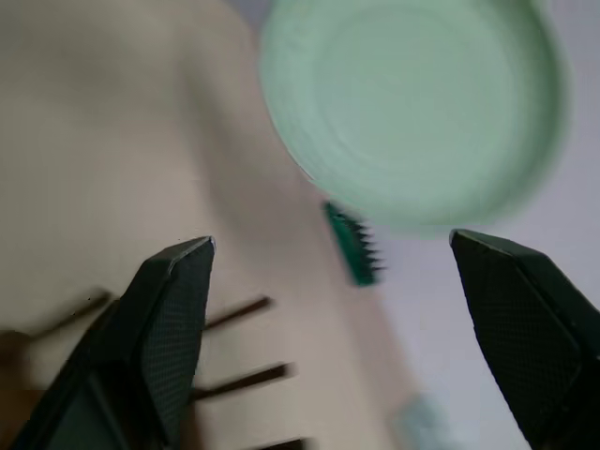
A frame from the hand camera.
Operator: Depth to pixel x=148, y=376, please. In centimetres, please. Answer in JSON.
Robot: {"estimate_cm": 6.1}
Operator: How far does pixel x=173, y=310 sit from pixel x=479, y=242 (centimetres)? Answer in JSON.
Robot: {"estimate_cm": 7.0}
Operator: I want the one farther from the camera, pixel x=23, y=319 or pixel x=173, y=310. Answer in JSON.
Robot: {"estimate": "pixel x=23, y=319"}
